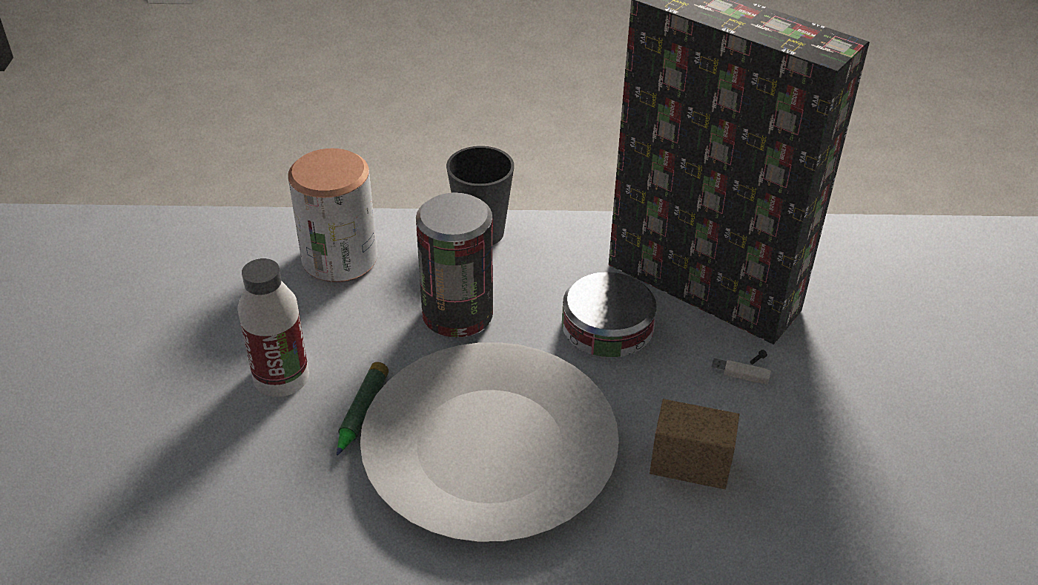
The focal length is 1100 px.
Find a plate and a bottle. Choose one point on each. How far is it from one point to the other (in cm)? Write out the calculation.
Plate: pixel (489, 442), depth ≈ 90.6 cm
Bottle: pixel (272, 330), depth ≈ 89.4 cm
Offset across the image ≈ 20.0 cm
Depth offset = 90.6 − 89.4 = 1.2 cm
Straight-line distance = √(offset across the image² + depth offset²) = √(20.0² + 1.2²) = 20.0 cm
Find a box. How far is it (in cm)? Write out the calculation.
Location: (694, 444)
Edge pixels: (654, 436), (733, 451)
Apparent size = √((733 − 654)² + (451 − 436)²) = 80 px
Physical size ≈ 6.1 cm
Distance = focal length × physical size / apparent size = 1100 × 6.1 / 80 = 83.9 cm
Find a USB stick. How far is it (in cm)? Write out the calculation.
Location: (741, 370)
Edge pixels: (711, 364), (768, 377)
Apparent size = √((768 − 711)² + (377 − 364)²) = 58 px
Physical size ≈ 5.0 cm
Distance = focal length × physical size / apparent size = 1100 × 5.0 / 58 = 94.8 cm
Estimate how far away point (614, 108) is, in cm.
243.8
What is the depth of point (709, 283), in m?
1.007
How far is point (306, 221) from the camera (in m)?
1.009
